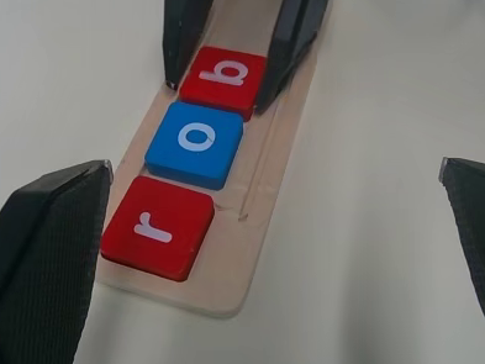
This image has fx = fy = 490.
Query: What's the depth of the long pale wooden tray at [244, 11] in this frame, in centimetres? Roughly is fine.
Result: 24 cm
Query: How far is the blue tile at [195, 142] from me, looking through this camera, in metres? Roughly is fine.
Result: 0.19 m
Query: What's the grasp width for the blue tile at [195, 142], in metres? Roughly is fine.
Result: 0.03 m
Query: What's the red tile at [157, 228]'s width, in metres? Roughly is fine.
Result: 0.03 m
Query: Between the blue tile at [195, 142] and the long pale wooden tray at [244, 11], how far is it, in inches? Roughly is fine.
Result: 3 in
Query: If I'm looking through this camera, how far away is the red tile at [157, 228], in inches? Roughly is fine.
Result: 7 in
